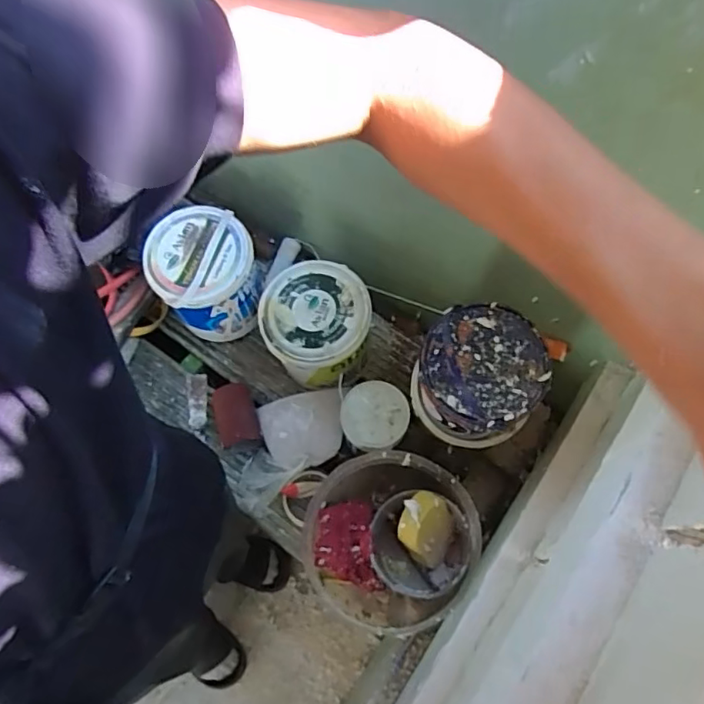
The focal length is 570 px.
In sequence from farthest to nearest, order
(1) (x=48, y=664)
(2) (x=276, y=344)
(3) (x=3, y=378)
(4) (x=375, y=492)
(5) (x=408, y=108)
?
(4) (x=375, y=492)
(2) (x=276, y=344)
(1) (x=48, y=664)
(5) (x=408, y=108)
(3) (x=3, y=378)

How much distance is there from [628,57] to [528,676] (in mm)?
485

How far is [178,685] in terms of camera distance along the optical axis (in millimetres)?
1279

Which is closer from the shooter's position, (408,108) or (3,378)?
(3,378)

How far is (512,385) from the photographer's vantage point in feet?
2.178

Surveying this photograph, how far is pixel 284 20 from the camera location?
27.8 cm

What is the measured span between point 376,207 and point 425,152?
54.4cm

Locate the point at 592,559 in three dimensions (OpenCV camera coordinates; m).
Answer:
(0.192, 0.166, 0.455)

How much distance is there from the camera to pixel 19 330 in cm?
23.9

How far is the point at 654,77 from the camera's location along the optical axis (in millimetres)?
461

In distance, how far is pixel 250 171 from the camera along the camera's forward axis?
37.65 inches

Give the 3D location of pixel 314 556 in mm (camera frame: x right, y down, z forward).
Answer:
(-55, 299, 829)

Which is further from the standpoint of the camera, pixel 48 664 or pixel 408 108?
pixel 48 664

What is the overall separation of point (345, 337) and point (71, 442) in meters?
0.585

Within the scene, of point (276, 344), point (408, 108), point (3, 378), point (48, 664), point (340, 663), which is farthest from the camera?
point (340, 663)

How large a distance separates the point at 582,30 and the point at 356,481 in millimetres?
707

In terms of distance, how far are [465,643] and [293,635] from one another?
2.609 feet

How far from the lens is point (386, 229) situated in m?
0.861

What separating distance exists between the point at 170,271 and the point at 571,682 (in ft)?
2.499

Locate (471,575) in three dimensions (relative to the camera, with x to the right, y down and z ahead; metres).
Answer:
(0.154, 0.288, 0.735)

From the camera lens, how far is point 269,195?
0.992 m

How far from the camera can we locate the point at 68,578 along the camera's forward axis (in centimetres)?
38.0
